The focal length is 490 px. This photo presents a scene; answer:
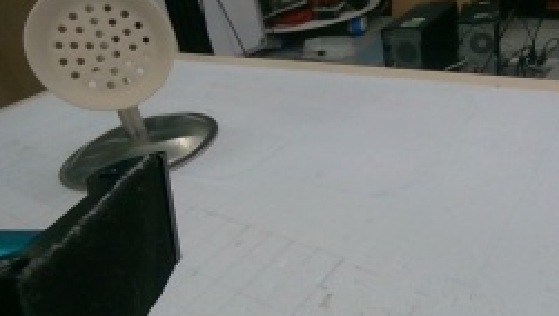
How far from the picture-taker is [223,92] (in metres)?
0.59

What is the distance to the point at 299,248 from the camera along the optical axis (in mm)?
299

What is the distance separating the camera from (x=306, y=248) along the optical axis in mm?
298

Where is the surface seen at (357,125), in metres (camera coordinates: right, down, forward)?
(0.071, -0.029, 0.429)

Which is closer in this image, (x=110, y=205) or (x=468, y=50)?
(x=110, y=205)

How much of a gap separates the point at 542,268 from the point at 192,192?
10.14 inches

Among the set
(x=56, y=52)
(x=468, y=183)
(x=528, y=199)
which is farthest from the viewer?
(x=56, y=52)

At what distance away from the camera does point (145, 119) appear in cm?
54.5

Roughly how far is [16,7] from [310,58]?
1446mm

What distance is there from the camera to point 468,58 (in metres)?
1.75

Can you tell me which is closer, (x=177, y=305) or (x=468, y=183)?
(x=177, y=305)

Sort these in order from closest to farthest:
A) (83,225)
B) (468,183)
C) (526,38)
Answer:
(83,225) → (468,183) → (526,38)

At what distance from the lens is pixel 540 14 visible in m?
2.49

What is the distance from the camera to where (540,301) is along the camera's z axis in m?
0.22

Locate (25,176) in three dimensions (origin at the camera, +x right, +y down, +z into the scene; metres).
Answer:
(-0.235, 0.018, 0.493)

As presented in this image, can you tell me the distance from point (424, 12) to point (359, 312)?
183.3cm

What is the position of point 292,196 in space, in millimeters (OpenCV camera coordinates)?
(11, 28, 351)

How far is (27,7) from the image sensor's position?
1.93 metres

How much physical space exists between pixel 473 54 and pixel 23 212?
166.8 centimetres

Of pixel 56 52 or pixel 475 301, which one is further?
pixel 56 52

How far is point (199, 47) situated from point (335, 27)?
1.70m

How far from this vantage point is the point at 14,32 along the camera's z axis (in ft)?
6.32

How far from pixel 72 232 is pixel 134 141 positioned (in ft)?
1.39
